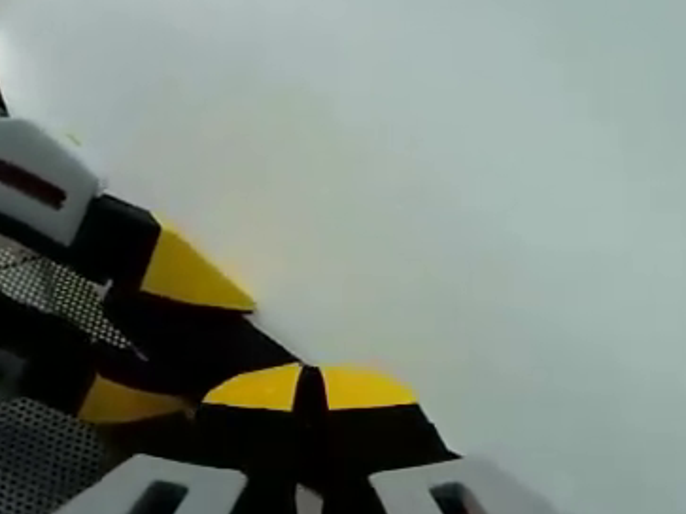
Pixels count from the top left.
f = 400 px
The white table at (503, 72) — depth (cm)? 14.2 cm
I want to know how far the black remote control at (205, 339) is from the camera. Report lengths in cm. 13.8 cm
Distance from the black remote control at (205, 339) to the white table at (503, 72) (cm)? 15.7 cm
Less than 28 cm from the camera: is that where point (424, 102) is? yes
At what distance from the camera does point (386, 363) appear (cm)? 13.8 cm
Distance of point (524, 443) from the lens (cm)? 12.6 cm
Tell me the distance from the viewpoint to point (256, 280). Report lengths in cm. 15.0 cm
